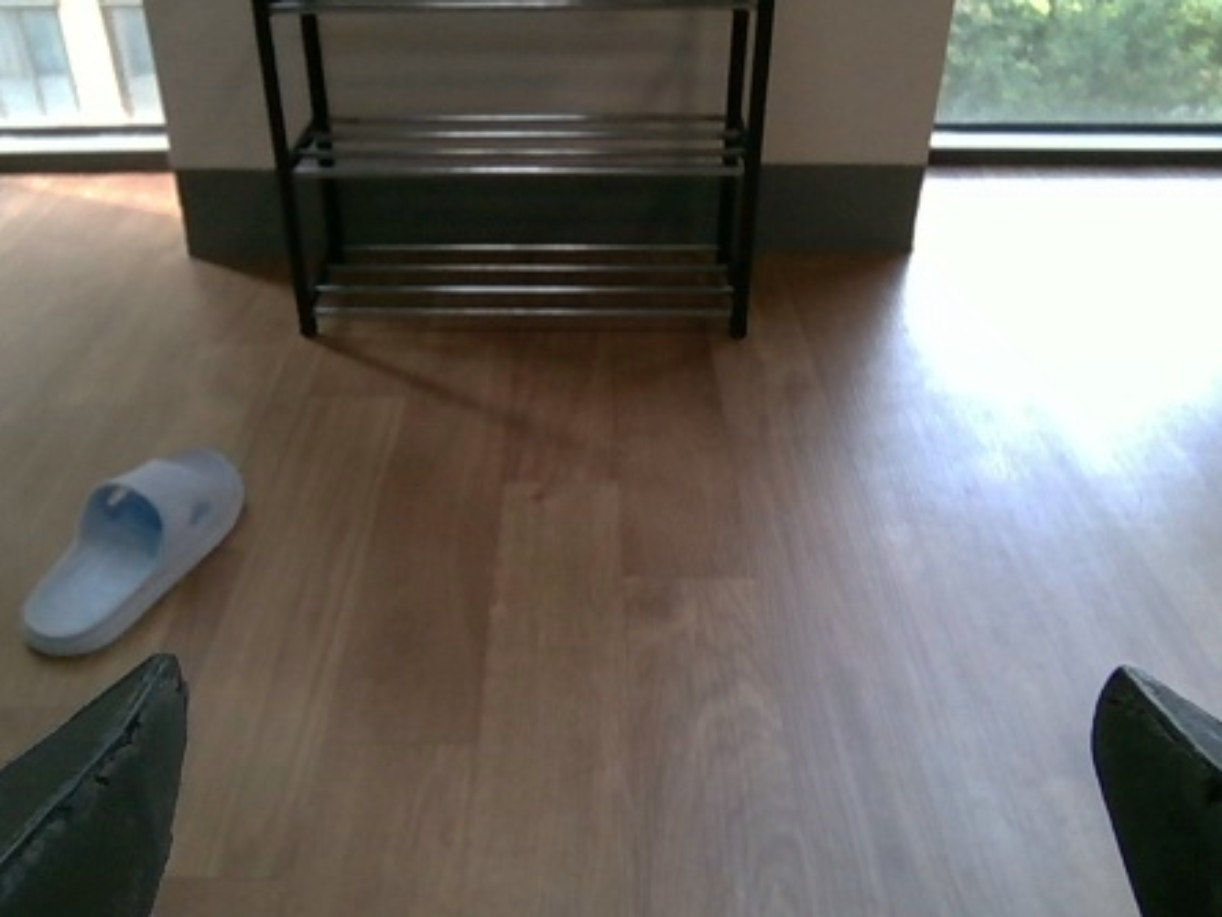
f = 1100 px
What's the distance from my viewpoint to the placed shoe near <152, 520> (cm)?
Its depth is about 87.0 centimeters.
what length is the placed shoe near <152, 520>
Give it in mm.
Probably 210 millimeters.
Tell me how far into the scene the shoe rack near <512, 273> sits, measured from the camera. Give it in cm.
The camera is 134.0 centimeters from the shoe rack near <512, 273>.
